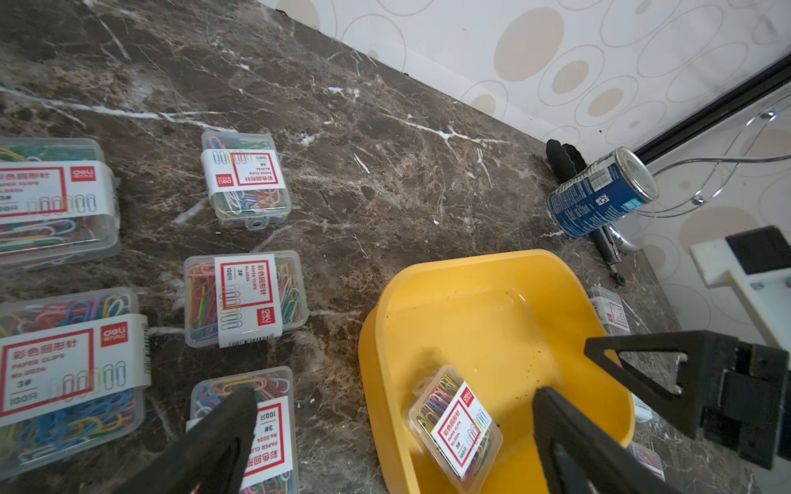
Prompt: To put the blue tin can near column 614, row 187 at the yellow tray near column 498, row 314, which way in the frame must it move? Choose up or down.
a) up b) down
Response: b)

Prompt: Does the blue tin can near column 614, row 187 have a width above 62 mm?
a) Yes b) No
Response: a)

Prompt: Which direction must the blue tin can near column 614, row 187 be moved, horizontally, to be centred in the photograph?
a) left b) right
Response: a)

